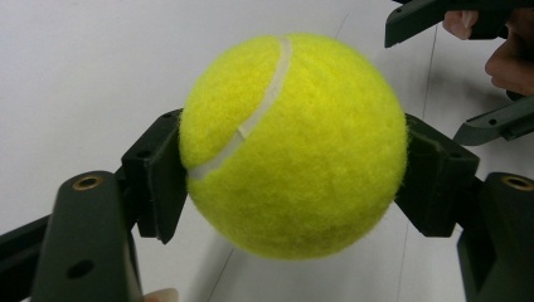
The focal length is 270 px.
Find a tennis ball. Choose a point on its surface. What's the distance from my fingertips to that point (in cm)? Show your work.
Where the fingertips would meet: at (279, 139), depth ≈ 10.8 cm
Tennis ball: at (294, 142), depth ≈ 6.1 cm
Ahead = object depth - fingertip depth = 6.1 - 10.8 = -4.7 cm
Right of the fingertips ≈ 0.1 cm
Down from the fingertips ≈ 0.3 cm
Distance = √(ahead² + right² + down²) = √((-4.7)² + 0.1² + 0.3²) = 4.7 cm
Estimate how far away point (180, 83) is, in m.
0.203
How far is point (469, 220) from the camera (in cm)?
7.4
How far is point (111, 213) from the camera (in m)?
0.060
